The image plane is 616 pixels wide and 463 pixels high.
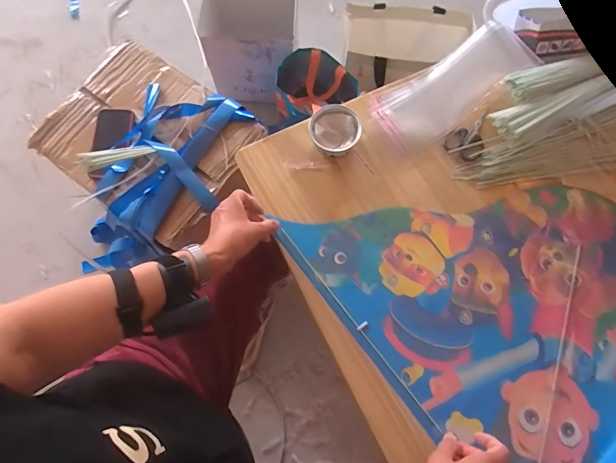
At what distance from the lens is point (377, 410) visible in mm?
569

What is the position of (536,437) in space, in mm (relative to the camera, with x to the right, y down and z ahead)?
(315, 284, 543)

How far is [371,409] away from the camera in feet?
1.874

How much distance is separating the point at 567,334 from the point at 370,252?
12.12 inches

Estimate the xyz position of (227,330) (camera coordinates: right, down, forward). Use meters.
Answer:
(-0.130, 0.158, 0.633)

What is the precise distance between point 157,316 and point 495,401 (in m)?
0.473

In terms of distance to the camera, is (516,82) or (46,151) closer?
(516,82)

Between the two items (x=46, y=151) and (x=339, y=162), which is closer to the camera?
(x=339, y=162)

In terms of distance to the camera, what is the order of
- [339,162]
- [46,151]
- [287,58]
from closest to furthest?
[339,162] → [46,151] → [287,58]

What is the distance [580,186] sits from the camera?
0.658 m

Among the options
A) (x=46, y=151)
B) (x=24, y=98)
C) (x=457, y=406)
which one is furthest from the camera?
(x=24, y=98)

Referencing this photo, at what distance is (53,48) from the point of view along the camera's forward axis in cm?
138.7

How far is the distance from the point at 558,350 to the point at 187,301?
1.725ft

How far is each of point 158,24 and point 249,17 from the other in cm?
44.7

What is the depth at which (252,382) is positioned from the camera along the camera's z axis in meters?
1.090

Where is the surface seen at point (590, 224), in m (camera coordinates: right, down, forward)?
(0.473, -0.012, 0.659)

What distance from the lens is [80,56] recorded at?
1387 mm

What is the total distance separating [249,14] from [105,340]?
1.004 meters

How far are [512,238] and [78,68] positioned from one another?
4.880 feet

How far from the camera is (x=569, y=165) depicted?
663 mm

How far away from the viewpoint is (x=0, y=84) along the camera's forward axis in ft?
4.424

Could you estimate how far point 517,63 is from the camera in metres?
0.624
